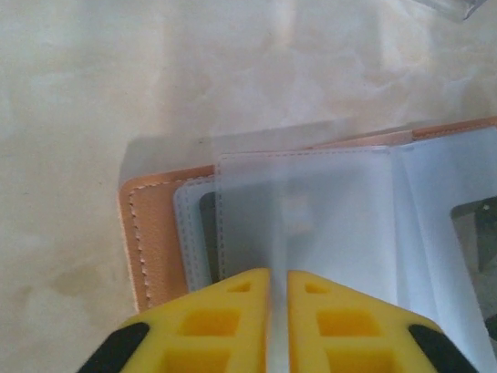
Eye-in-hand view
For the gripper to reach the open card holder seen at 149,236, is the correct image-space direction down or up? up
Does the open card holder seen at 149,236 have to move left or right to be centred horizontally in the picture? right
